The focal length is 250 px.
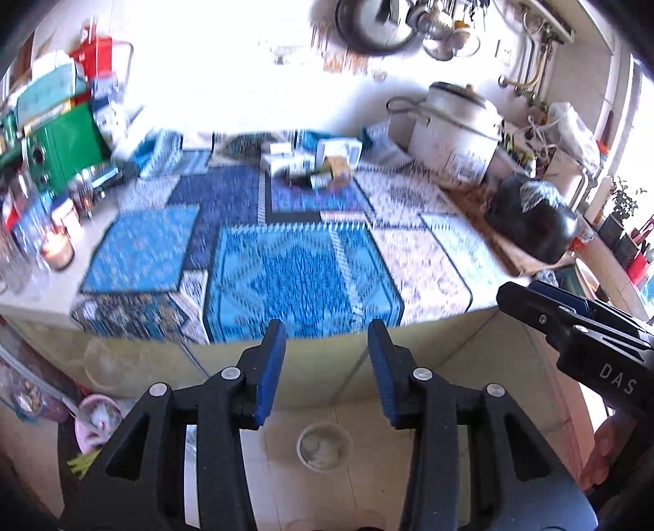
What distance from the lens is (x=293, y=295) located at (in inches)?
12.35

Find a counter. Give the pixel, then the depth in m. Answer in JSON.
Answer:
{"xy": [482, 304], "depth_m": 0.370}

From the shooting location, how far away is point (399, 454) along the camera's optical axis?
0.758 metres

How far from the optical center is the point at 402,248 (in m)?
0.410

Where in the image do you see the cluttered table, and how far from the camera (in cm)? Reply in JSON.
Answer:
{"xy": [294, 262], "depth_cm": 35.4}

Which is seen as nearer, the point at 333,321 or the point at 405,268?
the point at 333,321

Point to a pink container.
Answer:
(96, 421)

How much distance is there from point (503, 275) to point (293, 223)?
410 mm

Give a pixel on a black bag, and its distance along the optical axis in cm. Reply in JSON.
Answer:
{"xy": [531, 221], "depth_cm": 40.2}

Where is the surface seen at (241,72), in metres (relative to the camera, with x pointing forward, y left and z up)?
(0.488, 0.224, 0.499)

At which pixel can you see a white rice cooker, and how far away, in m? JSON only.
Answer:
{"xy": [454, 135], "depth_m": 0.493}

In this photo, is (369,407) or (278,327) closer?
(278,327)

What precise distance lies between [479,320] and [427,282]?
0.279 m

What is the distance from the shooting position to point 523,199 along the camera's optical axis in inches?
15.74

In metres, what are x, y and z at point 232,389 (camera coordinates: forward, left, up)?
(0.067, 0.030, -0.039)

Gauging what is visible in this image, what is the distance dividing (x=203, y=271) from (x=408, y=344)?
424 millimetres

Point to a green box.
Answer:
(66,147)

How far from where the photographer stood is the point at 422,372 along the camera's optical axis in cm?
7.4

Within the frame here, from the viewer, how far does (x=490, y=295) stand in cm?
36.9

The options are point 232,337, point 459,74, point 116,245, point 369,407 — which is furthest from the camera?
point 369,407

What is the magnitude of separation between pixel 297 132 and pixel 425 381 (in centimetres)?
71.0

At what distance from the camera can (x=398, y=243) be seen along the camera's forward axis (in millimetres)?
416

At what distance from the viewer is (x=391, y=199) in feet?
1.713
